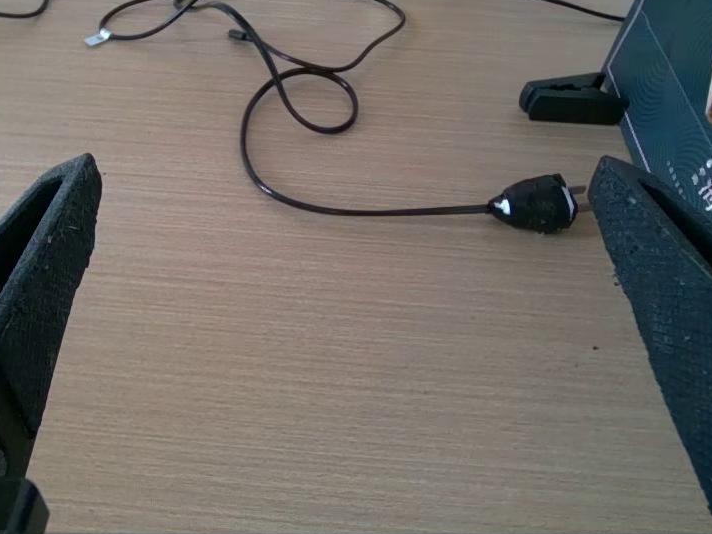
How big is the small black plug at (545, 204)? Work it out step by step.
Physical span ≈ 4.4 cm
Edge pixels: (495, 217), (573, 197)
Span in the image = √((573 − 495)² + (217 − 197)²) = 81 px
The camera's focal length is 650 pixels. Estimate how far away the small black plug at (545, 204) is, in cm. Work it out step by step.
Distance = focal length × physical span / span in the image = 650 × 4.4 / 81 = 35.3 cm
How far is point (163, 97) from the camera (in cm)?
43.4
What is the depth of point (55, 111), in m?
0.417
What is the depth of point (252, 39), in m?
0.467
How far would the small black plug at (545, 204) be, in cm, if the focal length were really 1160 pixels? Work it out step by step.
Distance = focal length × physical span / span in the image = 1160 × 4.4 / 81 = 63.0 cm
